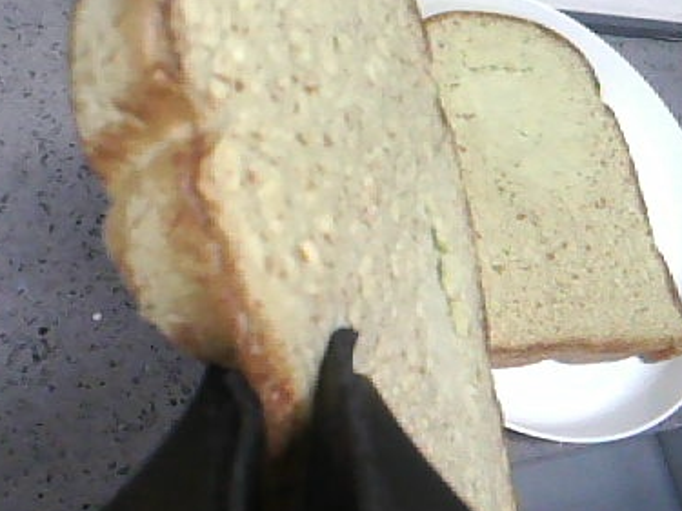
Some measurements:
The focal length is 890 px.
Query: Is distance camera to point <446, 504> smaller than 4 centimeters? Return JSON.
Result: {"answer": false}
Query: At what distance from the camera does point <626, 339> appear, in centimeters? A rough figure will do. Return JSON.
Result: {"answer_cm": 32}
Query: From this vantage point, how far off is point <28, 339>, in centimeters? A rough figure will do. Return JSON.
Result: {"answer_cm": 26}
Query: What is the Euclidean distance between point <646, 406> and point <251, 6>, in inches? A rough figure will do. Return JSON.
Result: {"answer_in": 10}
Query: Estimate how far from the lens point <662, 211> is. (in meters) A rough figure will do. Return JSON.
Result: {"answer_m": 0.38}
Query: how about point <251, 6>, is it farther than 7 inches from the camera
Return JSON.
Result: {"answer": false}
